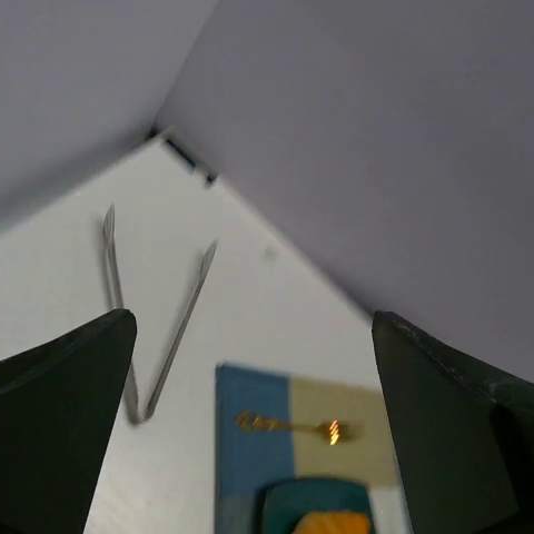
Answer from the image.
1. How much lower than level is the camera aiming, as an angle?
43°.
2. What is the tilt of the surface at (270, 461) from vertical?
89°.
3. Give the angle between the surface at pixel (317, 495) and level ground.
2°.
